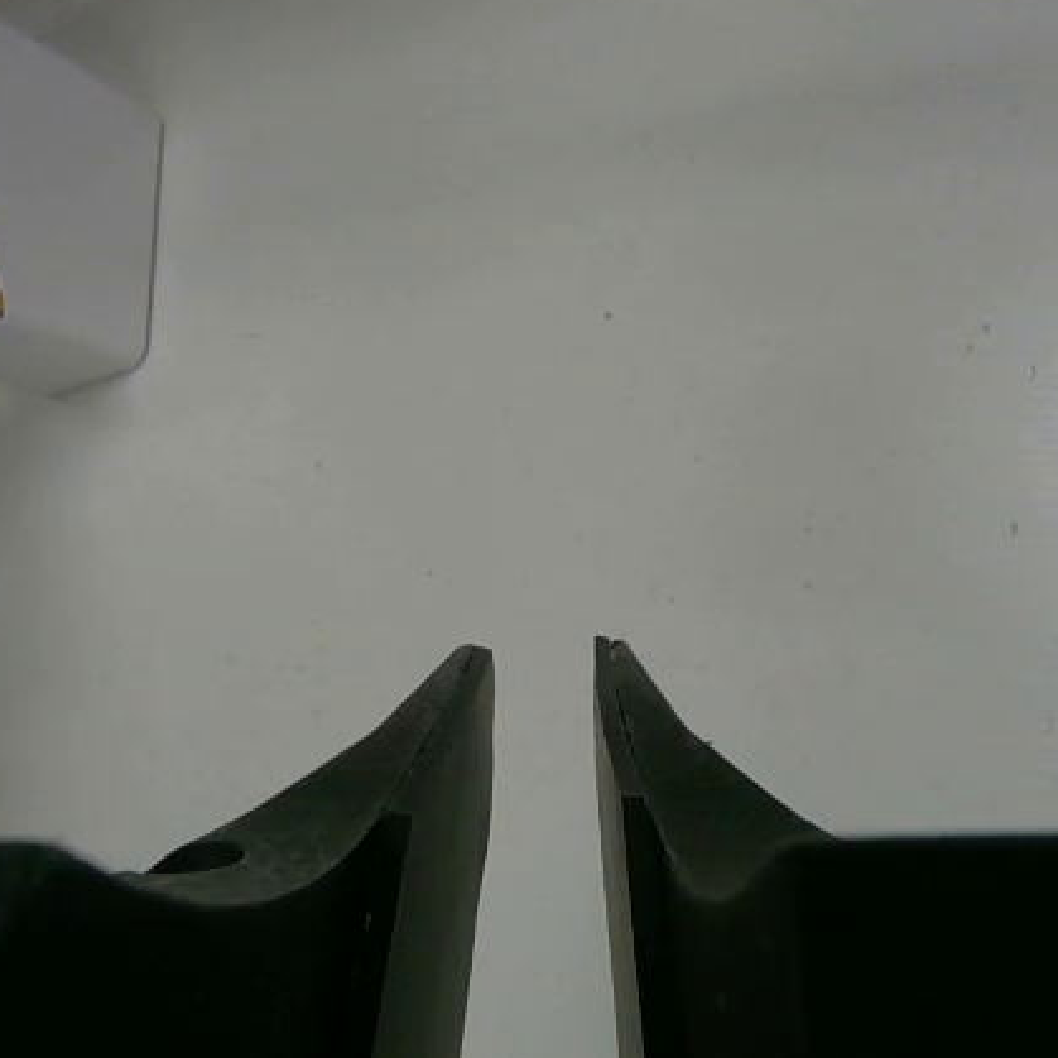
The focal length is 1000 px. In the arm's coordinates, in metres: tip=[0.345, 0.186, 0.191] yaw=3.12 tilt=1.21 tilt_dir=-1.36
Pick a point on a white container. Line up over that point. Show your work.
White container: pixel (54, 155)
Going straight down, the gripper lands at: (866, 730)
Offset right in the image ≈ -0.327 m
Offset up in the image ≈ 0.271 m
Image right, in the arm's axes = (cos(yaw), sin(yaw)) = (cos(3.12), sin(3.12)) = (-1.000, 0.022)
Image up, in the arm's axes = (-sin(yaw), cos(yaw)) = (-0.022, -1.000)
Move = offset right * image right + offset up * image up = -0.327 * (-1.000, 0.022) + 0.271 * (-0.022, -1.000) = (0.321, -0.278) m
Goal = tip + move = (0.345, 0.186) + (0.321, -0.278) = (0.666, -0.092) m
Length of the move = sqrt(0.321^2 + (-0.278)^2) = 0.425 m
Lined up already (within 0.02 m)? 0.425 >= 0.02, so no
